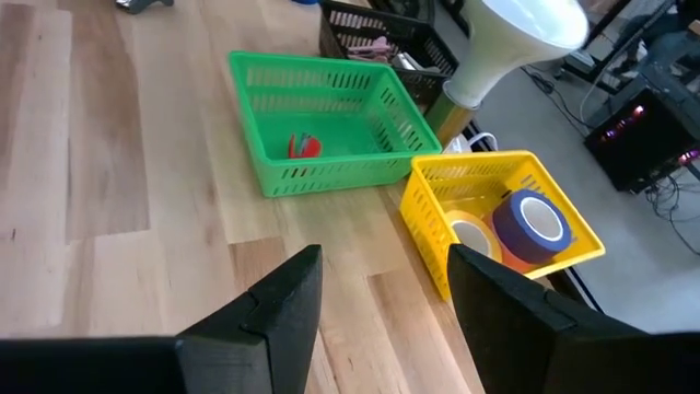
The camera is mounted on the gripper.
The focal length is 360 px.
After spinning the image half a turn, is the yellowish tape roll seen at (x=475, y=234) on the left-hand side?
(A) yes
(B) no
A

If the gripper pushed the purple tape roll seen at (x=531, y=226) sideways away from itself, which way would the purple tape roll seen at (x=531, y=226) slide, right or left, from the camera's view?
(A) right
(B) left
A

Would a gripper entering from the right border of the photo reach the yellow basket seen at (x=463, y=182) sooner than one entering from the left border?
(A) no
(B) yes
B

Panning which way, right or left, would bring the yellow basket seen at (x=463, y=182) through the centre of the view before it exits?
(A) left
(B) right
B

